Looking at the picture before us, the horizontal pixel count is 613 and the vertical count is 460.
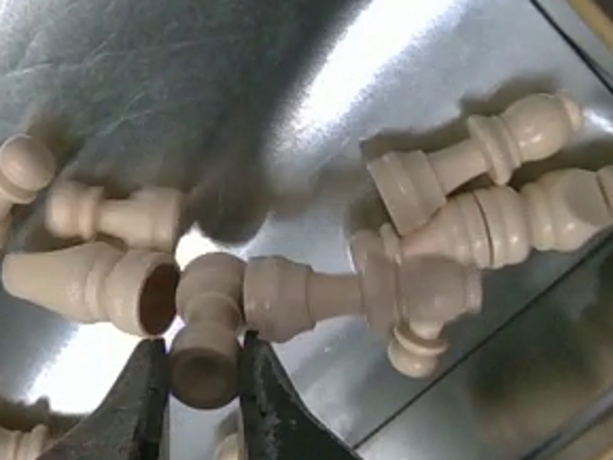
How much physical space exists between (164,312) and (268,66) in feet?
0.178

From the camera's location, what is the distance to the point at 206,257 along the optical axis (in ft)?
0.521

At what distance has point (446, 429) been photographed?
7.46 inches

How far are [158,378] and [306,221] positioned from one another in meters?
0.071

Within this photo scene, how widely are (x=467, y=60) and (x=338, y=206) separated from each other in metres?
0.041

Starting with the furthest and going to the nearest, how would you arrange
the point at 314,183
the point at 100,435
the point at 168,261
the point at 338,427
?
the point at 338,427 → the point at 314,183 → the point at 168,261 → the point at 100,435

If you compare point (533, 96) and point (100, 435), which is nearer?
point (100, 435)

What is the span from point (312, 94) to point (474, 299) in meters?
0.055

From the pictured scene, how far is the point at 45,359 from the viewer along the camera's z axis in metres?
0.191

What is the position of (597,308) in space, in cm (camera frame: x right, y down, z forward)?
(6.1, 1.7, 18.2)

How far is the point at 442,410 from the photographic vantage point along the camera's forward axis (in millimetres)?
196

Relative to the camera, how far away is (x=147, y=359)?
0.128 metres

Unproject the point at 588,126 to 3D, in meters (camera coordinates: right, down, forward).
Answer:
(0.059, -0.022, 0.181)

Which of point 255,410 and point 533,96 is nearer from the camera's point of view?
point 255,410

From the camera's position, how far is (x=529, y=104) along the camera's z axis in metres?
0.174

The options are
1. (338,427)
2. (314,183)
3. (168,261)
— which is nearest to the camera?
(168,261)

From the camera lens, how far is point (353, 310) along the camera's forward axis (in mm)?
175

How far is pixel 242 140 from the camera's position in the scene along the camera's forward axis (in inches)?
6.92

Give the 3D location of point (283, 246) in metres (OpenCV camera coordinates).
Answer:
(-0.006, 0.004, 0.186)

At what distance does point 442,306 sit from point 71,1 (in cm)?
9.8

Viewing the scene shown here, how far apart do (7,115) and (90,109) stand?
0.017 m

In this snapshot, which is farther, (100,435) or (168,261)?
(168,261)

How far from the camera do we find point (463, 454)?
178 millimetres
